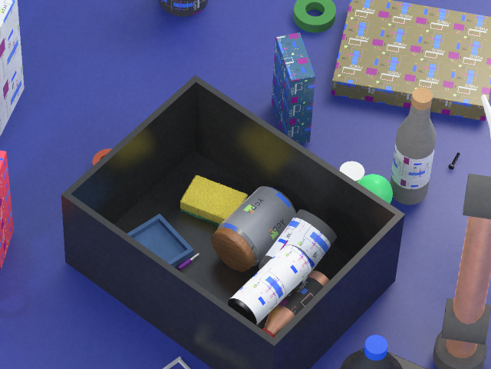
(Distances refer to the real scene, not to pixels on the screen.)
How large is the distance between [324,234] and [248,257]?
0.404ft

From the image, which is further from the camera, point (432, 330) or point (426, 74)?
point (426, 74)

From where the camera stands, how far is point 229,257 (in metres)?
3.312

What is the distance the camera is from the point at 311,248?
10.589 feet

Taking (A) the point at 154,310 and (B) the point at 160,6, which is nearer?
(A) the point at 154,310

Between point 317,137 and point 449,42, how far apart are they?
0.279 meters

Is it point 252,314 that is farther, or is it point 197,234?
point 197,234

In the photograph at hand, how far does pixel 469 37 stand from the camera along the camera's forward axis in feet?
11.763

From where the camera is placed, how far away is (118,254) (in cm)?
319.8

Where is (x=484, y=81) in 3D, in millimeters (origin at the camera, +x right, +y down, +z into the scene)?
(383, -165, 3530)

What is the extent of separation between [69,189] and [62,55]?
43.6 cm

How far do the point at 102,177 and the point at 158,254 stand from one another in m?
0.166

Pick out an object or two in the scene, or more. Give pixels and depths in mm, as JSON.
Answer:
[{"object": "box", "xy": [293, 88], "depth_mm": 3371}, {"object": "jar", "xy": [252, 228], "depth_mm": 3283}]

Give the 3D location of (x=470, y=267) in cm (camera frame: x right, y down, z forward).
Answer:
(31.3, 11.6, 306.7)

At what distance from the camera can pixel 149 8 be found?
3651 millimetres

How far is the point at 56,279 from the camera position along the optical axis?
331.7cm

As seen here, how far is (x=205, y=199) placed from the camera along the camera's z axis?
337.8 cm

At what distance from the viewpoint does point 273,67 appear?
11.752ft
